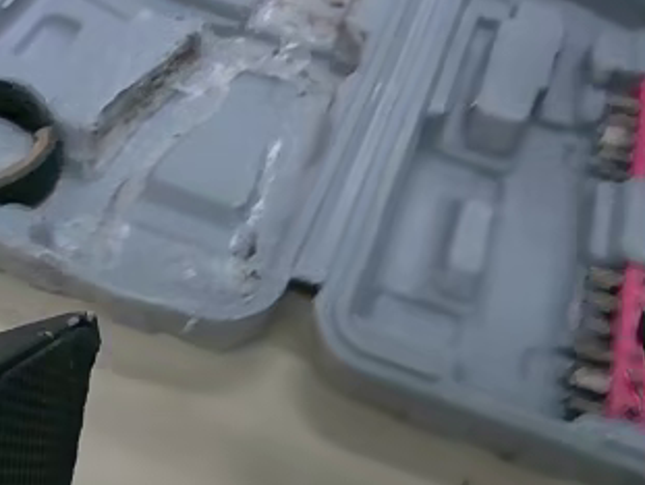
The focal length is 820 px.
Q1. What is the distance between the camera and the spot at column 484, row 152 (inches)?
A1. 9.5 in

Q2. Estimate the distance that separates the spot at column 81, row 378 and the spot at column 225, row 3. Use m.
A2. 0.188 m

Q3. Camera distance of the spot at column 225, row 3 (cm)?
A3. 25.9 cm

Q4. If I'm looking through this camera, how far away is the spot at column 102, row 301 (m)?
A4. 0.188 m

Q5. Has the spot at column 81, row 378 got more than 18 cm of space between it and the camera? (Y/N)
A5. N

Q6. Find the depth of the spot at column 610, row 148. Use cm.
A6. 24.1 cm

